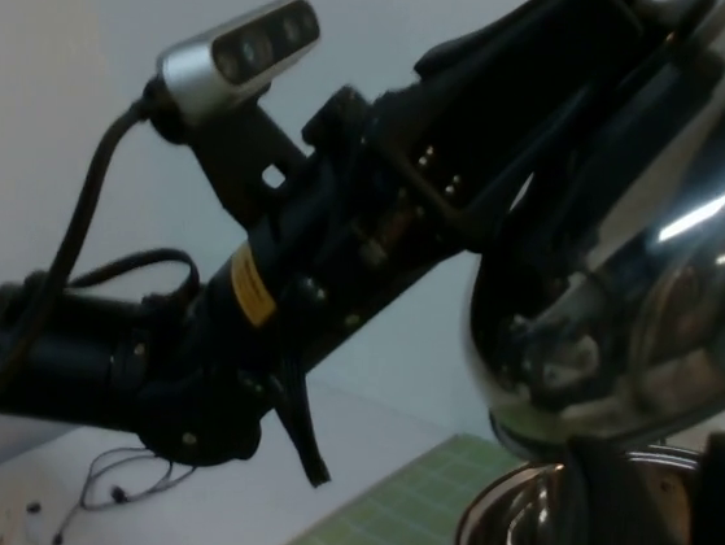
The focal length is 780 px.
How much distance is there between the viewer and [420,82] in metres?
0.24

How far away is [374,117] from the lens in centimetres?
23.8

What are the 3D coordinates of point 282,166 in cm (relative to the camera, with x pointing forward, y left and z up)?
(29.2, 3.0, 3.9)

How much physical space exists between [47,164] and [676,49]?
1.05m

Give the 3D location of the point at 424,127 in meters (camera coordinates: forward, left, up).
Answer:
(0.236, -0.019, 0.043)

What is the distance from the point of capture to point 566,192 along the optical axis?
258 mm

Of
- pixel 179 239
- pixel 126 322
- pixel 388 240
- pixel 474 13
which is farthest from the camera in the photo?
pixel 179 239

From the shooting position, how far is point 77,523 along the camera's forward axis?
0.95 meters

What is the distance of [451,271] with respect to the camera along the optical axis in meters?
0.89

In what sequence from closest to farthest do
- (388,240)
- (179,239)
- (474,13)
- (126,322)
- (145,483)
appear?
1. (388,240)
2. (126,322)
3. (474,13)
4. (145,483)
5. (179,239)

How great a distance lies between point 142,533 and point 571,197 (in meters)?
0.79

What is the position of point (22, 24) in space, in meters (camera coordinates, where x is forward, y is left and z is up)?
(1.078, 0.465, 0.340)

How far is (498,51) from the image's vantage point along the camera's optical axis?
22.7 cm

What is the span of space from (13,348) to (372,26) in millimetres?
657

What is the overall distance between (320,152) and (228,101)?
3.9 cm

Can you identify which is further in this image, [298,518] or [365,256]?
[298,518]

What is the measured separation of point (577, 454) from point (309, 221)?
0.17m

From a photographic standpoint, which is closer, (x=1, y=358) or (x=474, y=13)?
(x=1, y=358)

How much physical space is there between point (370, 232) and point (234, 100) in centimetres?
6.7

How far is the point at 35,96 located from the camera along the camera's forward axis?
1107mm

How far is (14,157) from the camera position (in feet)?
3.60

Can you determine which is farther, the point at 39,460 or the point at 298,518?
the point at 39,460

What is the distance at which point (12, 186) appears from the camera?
110.2 centimetres
